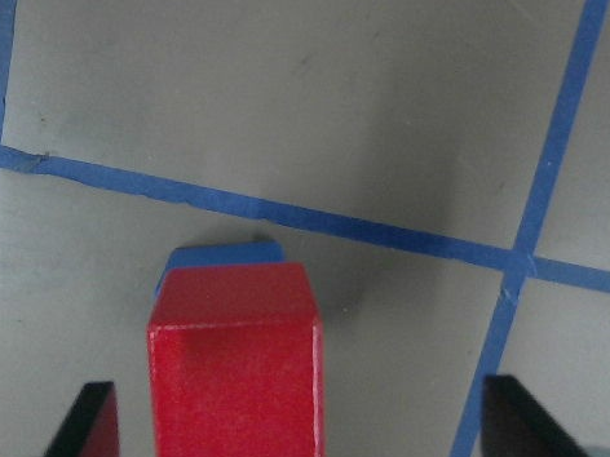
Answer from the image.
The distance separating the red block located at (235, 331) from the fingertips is 2.2 cm.
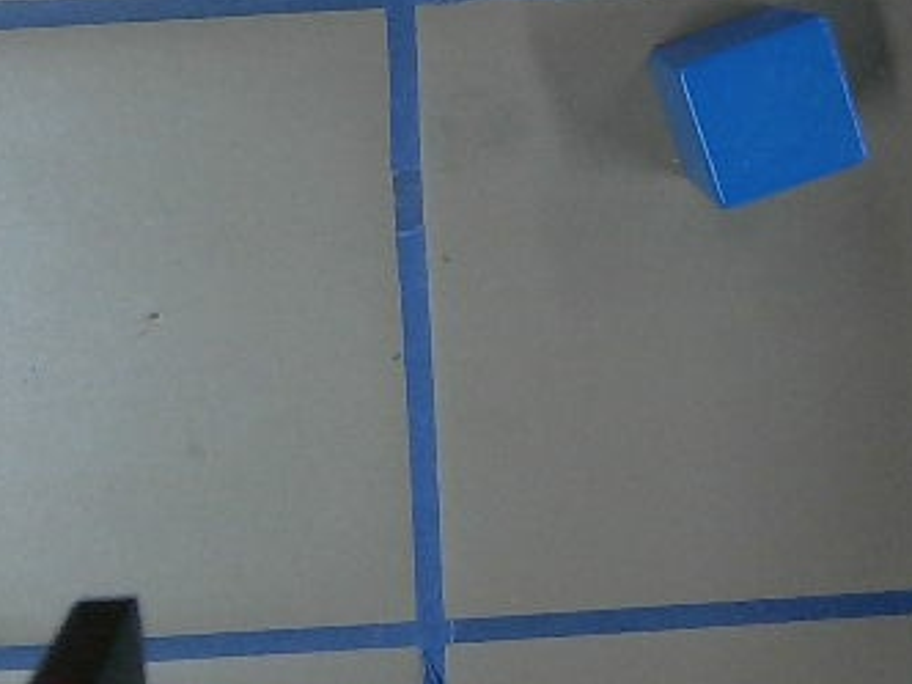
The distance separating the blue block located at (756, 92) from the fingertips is 26.1 cm.
